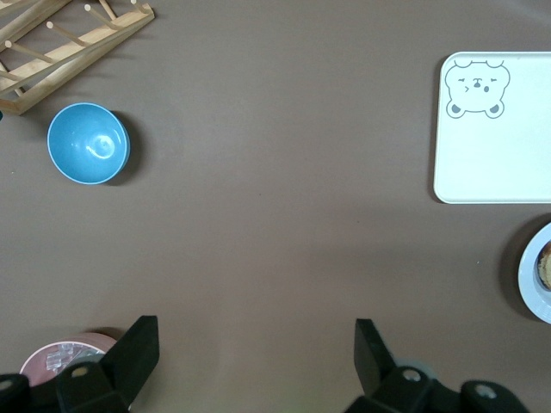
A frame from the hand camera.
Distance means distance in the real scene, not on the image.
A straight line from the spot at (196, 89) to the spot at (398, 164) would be 0.39 m long.
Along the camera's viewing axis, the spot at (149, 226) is 0.62 m out.
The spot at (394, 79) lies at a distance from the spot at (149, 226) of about 0.52 m.
